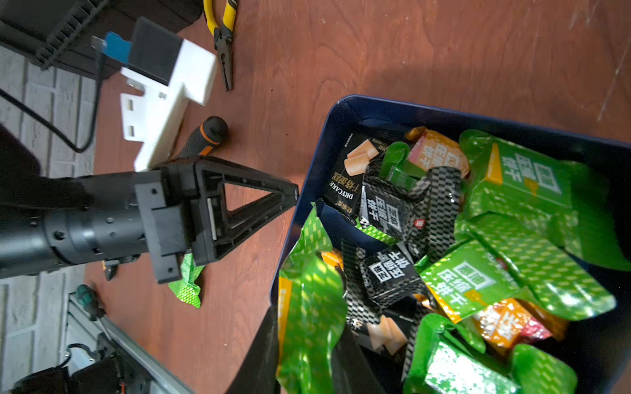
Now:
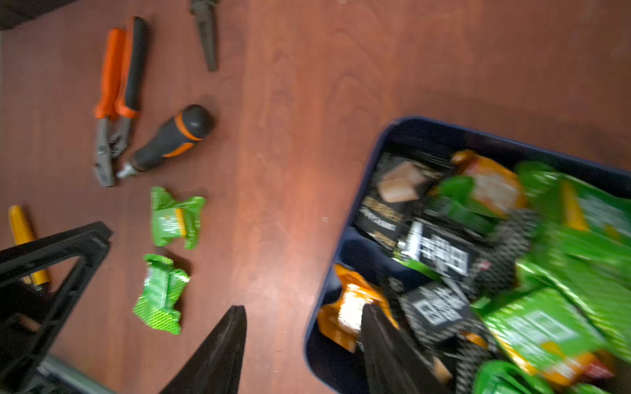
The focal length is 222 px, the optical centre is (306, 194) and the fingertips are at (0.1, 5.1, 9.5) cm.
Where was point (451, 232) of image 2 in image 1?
[385, 191]
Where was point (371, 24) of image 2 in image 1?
[346, 36]
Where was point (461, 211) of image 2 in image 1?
[400, 175]
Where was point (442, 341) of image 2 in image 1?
[392, 301]
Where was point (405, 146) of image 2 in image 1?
[369, 128]
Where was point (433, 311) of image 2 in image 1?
[383, 271]
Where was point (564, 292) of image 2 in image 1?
[488, 243]
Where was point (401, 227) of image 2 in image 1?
[357, 195]
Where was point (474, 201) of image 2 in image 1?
[413, 166]
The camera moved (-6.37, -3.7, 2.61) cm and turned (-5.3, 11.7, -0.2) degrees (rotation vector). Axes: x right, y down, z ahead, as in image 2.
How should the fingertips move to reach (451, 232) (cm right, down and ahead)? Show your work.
Same point in image 1: (385, 191)
Lens distortion: small
Corrected for the turn = (385, 191) rotated by (5.3, -11.7, 0.2) degrees = (337, 171)
Parallax in x = 337 - 451 = -114 px
Pixels from centre = 337 - 306 = 31 px
Depth = (focal length * move right - pixels from centre * move ahead) / parallax = (222 * (-6.37) - 31 * 2.61) / (-114) = (-1414.14 - 80.91) / (-114) = -1495.05 / (-114) = 13.1 cm
Right of the camera = (x - centre x) * depth / focal length = (451 - 306) * 13.1 / 222 = 8.6 cm
Down from the camera = (y - centre y) * depth / focal length = (232 - 194) * 13.1 / 222 = 2.2 cm
From the fingertips = (right, down, depth) - fingertips = (8.6, 2.2, 13.1) - (0.1, 5.1, 9.5) = (8.5, -2.9, 3.6) cm
Between the fingers? no
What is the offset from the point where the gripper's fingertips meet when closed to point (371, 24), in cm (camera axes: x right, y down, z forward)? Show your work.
Same point in image 1: (346, 36)
Lens distortion: small
Corrected for the turn = (346, 36) rotated by (5.3, -11.7, 0.2) degrees = (302, 6)
Parallax in x = 302 - 371 = -69 px
Pixels from centre = 302 - 306 = -4 px
Depth = (focal length * move right - pixels from centre * move ahead) / parallax = (222 * (-6.37) - (-4) * 2.61) / (-69) = (-1414.14 - (-10.44)) / (-69) = -1403.7 / (-69) = 20.3 cm
Right of the camera ≈ 6.0 cm
Down from the camera ≈ -14.5 cm
From the fingertips = (right, down, depth) - fingertips = (6.0, -14.5, 20.3) - (0.1, 5.1, 9.5) = (5.9, -19.6, 10.8) cm
Between the fingers? no
